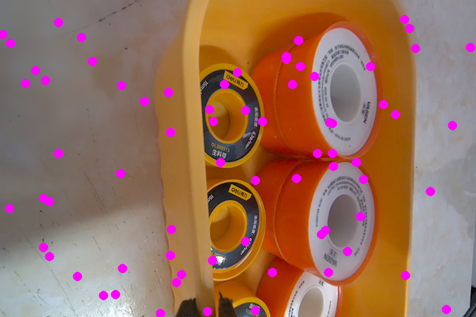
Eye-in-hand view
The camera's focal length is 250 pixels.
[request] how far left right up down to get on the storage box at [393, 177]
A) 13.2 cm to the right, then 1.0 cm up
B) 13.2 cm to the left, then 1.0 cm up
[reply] A
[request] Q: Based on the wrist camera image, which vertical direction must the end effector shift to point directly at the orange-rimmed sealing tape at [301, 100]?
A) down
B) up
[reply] B
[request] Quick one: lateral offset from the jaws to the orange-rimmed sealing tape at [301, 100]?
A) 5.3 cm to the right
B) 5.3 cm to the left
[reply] A
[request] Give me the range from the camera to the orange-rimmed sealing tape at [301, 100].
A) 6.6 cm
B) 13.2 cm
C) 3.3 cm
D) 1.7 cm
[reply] B
